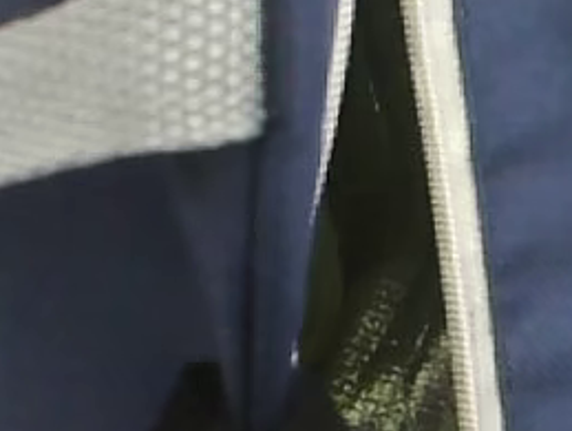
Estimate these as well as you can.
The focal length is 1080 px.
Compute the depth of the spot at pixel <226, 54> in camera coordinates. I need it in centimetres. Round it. 11 cm
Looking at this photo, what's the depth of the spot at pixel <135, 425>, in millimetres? 133 mm
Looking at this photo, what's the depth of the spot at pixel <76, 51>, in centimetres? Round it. 11 cm
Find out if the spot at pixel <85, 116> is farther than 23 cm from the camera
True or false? false
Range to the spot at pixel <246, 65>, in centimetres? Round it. 11 cm
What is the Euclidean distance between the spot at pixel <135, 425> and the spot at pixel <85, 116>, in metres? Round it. 0.04 m
